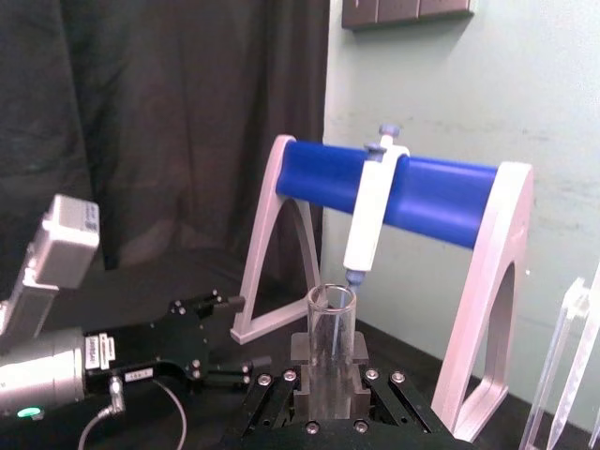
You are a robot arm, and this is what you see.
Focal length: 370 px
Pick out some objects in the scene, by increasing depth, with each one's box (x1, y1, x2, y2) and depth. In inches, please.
- clear acrylic stand: [519, 265, 600, 450], 10.5 in
- blue and white rack: [232, 136, 533, 441], 11.4 in
- white pipette: [332, 125, 410, 355], 13.3 in
- black curtain: [0, 0, 329, 293], 27.4 in

